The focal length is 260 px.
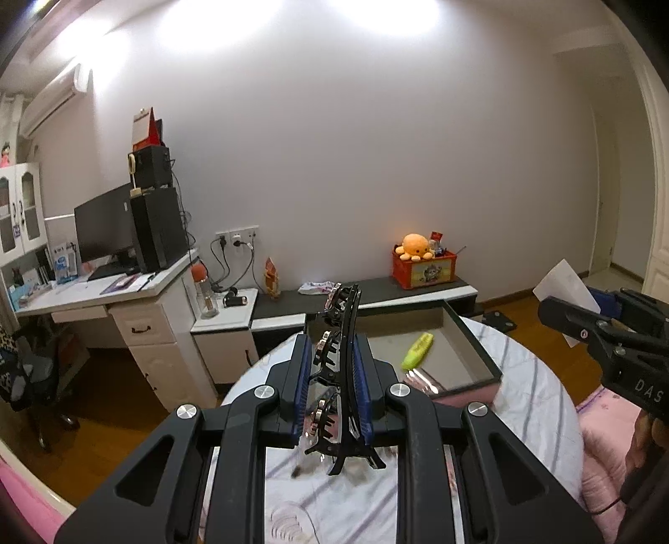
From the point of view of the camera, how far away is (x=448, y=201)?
140.2 cm

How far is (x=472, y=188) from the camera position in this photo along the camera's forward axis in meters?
1.392

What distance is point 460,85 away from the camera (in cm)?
114.0

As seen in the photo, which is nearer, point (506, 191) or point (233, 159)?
point (233, 159)

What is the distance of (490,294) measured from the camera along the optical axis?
5.595 ft

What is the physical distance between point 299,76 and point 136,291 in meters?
1.275

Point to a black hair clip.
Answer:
[341, 368]

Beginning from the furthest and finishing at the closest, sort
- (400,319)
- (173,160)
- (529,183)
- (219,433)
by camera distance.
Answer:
(529,183) > (173,160) > (400,319) > (219,433)

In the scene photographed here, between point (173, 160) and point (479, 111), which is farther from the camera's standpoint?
point (479, 111)

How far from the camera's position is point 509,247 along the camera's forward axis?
1583mm

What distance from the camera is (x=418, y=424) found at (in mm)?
58

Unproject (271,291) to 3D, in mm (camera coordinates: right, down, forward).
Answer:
(-296, 83, 1334)

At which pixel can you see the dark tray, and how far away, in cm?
(435,349), 42.1 cm

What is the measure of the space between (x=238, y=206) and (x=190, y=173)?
0.339 m

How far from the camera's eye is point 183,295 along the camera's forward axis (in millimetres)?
1059

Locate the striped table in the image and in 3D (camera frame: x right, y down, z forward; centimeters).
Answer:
(523, 402), at (28.6, 18.6, 26.2)

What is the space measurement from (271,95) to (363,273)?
1.120 m

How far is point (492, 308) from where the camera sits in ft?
5.629

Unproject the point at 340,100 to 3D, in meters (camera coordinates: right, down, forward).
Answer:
(0.066, -0.913, 1.128)

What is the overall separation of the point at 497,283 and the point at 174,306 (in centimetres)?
209.2
